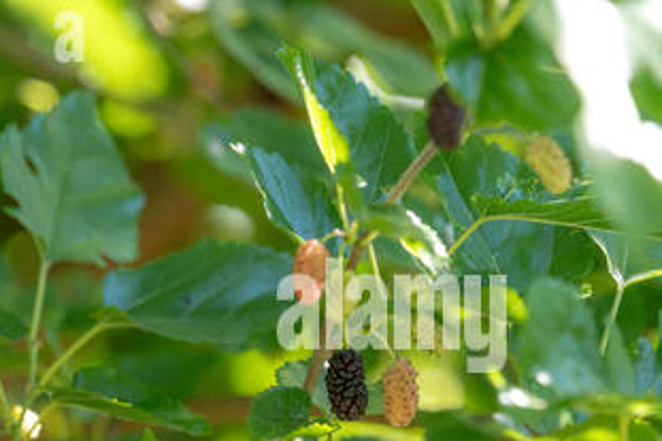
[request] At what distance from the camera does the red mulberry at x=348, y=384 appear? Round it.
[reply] The red mulberry at x=348, y=384 sits about 54 centimetres away.
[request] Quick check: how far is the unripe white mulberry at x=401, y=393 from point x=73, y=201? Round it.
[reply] I get 18 centimetres.
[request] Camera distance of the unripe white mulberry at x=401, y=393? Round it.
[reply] Roughly 56 centimetres.
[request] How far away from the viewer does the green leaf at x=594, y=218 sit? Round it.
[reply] It's about 53 centimetres away.
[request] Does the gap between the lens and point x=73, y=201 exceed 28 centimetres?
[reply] Yes.
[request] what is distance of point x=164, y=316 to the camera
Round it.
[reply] About 65 centimetres from the camera.
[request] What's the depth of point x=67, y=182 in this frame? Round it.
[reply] Approximately 67 centimetres.
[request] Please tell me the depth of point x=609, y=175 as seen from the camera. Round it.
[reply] I'd say 41 centimetres.
